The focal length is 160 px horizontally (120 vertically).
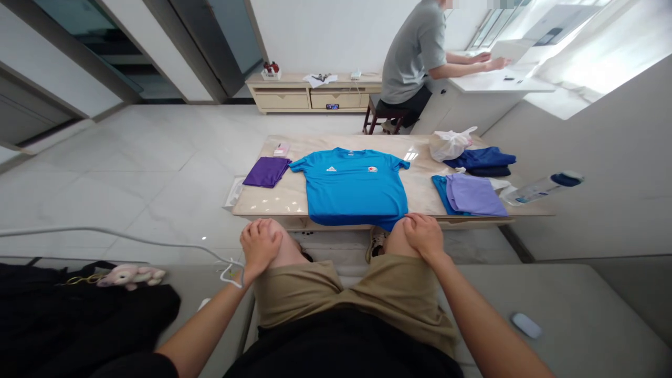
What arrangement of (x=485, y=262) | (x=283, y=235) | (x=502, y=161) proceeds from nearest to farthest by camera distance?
1. (x=283, y=235)
2. (x=502, y=161)
3. (x=485, y=262)

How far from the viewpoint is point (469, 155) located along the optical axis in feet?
2.681

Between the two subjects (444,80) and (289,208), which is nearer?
(444,80)

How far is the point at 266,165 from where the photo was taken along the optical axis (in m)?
0.828

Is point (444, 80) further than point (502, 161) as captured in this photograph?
Yes

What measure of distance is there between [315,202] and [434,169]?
2.101 ft

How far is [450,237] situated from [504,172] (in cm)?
57.4

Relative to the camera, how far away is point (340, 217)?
0.672 meters

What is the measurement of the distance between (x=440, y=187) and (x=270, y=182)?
77.6cm

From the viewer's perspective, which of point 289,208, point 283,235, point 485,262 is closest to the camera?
point 283,235

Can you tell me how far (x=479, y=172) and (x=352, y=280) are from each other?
865 mm

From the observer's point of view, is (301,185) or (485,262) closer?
(301,185)

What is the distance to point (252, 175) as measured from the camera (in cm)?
78.8

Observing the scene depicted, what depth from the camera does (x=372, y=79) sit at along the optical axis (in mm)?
1796

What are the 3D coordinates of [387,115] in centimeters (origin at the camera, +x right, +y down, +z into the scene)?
(48.9, -88.4, 146.1)

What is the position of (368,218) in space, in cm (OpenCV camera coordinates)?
(14.8, 16.2, 68.0)

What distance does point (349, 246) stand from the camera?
1.013m

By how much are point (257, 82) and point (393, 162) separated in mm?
1923

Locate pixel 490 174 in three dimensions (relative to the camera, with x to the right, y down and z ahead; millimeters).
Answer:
(779, -102, 807)

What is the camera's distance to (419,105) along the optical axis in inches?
48.45

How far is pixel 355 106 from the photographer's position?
6.379ft

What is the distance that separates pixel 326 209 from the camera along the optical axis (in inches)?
26.30

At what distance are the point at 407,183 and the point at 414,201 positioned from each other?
0.419 feet
